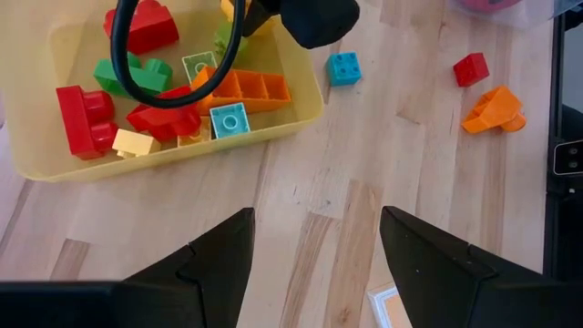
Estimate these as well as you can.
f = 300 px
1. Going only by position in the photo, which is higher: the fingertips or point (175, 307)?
The fingertips.
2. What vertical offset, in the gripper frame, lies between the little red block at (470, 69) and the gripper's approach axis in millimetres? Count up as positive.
45
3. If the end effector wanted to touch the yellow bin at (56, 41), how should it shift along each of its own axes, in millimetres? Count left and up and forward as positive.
260, 74, 234
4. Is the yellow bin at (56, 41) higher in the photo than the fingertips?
Yep.
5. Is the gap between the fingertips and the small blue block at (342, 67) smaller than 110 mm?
Nope.
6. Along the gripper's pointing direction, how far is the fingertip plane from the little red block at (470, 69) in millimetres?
298
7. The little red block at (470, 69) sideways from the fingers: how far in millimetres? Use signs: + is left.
-215
